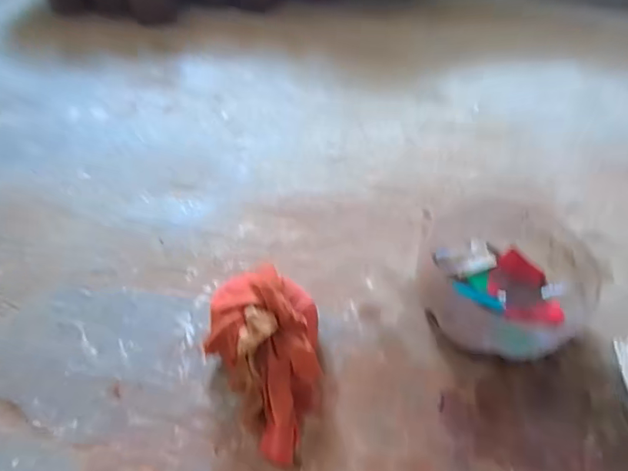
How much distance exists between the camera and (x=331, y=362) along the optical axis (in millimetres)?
668

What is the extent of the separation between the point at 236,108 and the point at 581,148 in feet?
2.63

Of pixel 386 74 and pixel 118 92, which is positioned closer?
pixel 118 92

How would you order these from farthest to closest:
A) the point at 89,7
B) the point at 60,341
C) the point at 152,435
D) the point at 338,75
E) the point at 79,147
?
the point at 89,7, the point at 338,75, the point at 79,147, the point at 60,341, the point at 152,435

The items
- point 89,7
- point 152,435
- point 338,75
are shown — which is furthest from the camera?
point 89,7

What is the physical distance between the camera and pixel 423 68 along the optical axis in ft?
4.04

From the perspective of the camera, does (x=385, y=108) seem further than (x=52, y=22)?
No

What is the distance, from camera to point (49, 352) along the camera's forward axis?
0.65 m

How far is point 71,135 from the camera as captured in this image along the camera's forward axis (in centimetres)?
96.3

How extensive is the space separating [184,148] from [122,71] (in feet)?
1.07

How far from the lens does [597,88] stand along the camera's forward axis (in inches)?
47.43

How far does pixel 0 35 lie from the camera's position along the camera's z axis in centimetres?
118.0

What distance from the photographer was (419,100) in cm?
112.9

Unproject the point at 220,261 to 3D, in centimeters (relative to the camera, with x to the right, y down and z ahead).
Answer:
(-16.8, 4.6, 78.4)

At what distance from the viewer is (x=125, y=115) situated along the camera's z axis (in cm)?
102.1

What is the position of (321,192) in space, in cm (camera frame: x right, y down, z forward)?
(1.5, -9.1, 93.5)

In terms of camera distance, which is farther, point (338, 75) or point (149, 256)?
point (338, 75)

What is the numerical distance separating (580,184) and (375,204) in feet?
1.45

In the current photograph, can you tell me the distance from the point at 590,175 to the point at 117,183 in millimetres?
1002

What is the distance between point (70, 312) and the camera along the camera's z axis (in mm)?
695

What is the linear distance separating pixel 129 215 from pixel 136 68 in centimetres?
49.7

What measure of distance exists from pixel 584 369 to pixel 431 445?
0.28 meters

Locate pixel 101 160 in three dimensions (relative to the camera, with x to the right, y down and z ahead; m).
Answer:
(-0.457, -0.161, 0.929)
